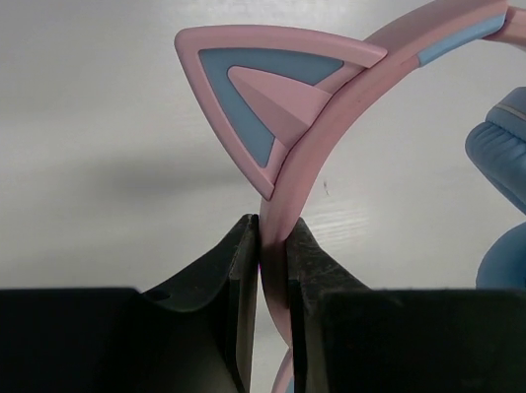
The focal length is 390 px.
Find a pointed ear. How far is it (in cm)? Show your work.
Location: (262, 81)
Endpoints: (204, 27), (316, 116)
Size in pixels = sqrt((316 - 204)^2 + (116 - 27)^2) = 143 px
Actual size: about 4.0 cm
Distance from the camera = focal length * actual size / size in pixels = 390 * 4.0 / 143 = 10.9 cm
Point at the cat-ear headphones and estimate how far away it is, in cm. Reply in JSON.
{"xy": [281, 92], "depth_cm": 11.2}
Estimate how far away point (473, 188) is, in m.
0.395
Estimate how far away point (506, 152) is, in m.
0.124
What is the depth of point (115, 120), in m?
0.261
